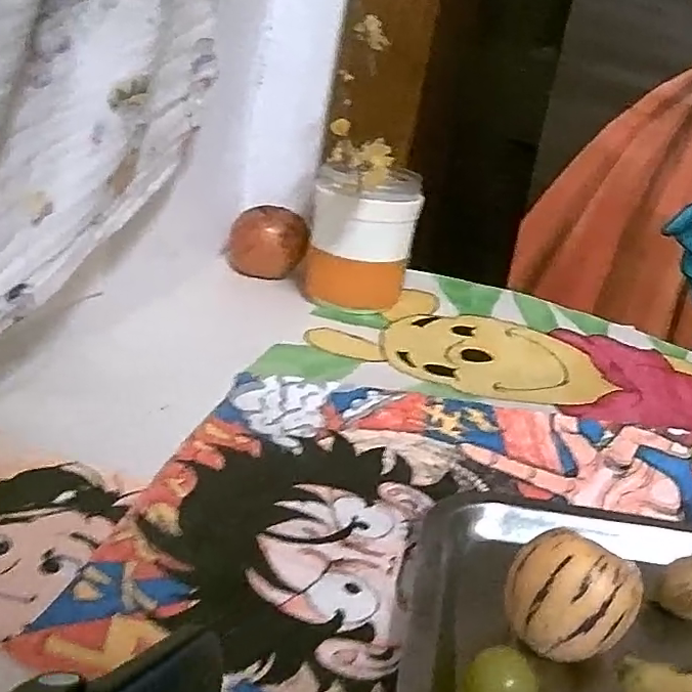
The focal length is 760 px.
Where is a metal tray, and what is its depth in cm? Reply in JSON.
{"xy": [445, 559], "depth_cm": 32.8}
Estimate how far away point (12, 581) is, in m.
0.26
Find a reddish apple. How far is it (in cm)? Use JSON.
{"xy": [270, 241], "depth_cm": 58.1}
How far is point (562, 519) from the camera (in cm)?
36.6
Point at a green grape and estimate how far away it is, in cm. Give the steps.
Location: (502, 681)
Endpoints: (463, 682), (538, 682)
Span in the image = 538 - 463 = 75 px
Physical span ≈ 2.7 cm
Distance = focal length * physical span / span in the image = 760 * 2.7 / 75 = 27.4 cm
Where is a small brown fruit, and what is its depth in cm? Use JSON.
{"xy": [688, 589], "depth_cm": 31.8}
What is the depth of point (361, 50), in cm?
57.0
